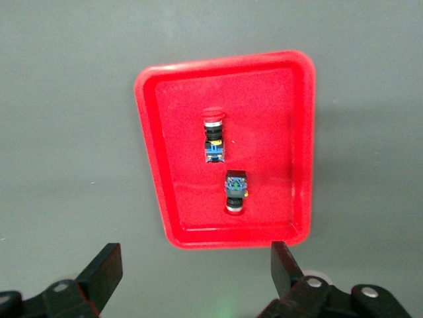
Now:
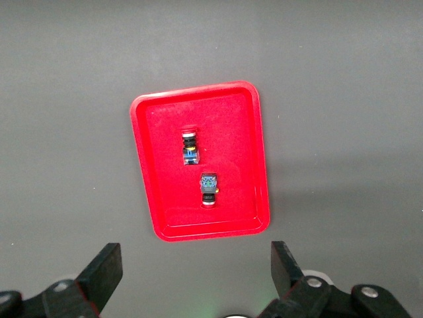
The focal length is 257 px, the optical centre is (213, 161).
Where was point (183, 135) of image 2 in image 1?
[206, 124]
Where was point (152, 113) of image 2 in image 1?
[164, 92]
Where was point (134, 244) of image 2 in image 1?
[142, 248]
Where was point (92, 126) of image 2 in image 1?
[86, 107]
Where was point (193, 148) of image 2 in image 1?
[219, 142]
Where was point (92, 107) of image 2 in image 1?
[85, 81]
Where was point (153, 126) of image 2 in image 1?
[165, 109]
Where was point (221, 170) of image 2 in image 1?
[253, 168]
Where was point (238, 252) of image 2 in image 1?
[266, 262]
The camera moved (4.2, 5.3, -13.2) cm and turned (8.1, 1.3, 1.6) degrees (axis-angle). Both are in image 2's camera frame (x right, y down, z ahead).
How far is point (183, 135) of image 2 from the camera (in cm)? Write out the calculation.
In image 1: (206, 124)
Lens distortion: small
Without the rotation = (206, 124) rotated by (-8.1, -1.3, -1.6) degrees = (200, 161)
Parallax in y = 161 - 135 = 26 px
Pixels from centre = 161 - 161 = 0 px
Depth = (focal length × move down - pixels from centre × move ahead) / parallax = (257 × 5.3 - 0 × (-13.2)) / 26 = (1362.1 - 0) / 26 = 1362.1 / 26 = 52.4 cm
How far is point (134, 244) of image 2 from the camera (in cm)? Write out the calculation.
In image 1: (142, 248)
Lens distortion: small
Without the rotation = (142, 248) rotated by (-8.1, -1.3, -1.6) degrees = (134, 294)
Parallax in y = 294 - 244 = 50 px
Pixels from centre = 294 - 161 = 133 px
Depth = (focal length × move down - pixels from centre × move ahead) / parallax = (257 × 5.3 - 133 × (-13.2)) / 50 = (1362.1 - (-1755.6)) / 50 = 3117.7 / 50 = 62.4 cm
